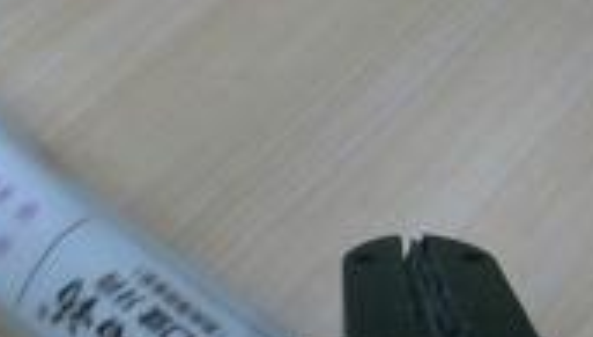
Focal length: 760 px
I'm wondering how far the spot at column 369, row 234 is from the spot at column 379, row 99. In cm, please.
3 cm
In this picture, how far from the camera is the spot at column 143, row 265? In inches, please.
5 in
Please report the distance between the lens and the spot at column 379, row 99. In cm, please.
17 cm
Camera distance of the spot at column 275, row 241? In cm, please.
15 cm
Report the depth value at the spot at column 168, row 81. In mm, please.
177 mm
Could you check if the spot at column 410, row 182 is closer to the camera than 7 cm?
no
